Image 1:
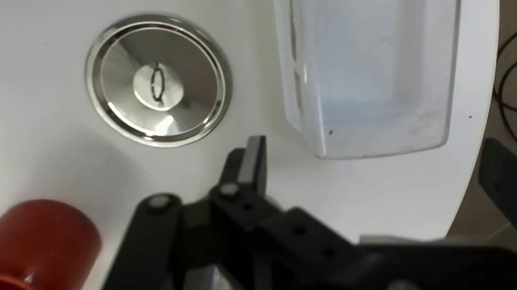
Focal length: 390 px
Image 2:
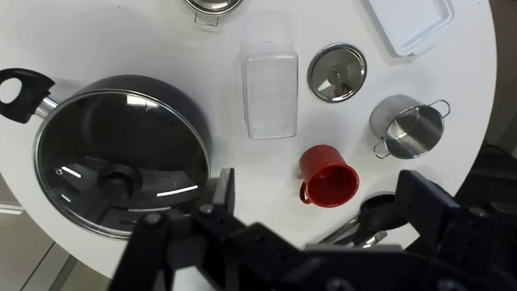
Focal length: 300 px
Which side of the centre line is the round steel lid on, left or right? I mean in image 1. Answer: Left
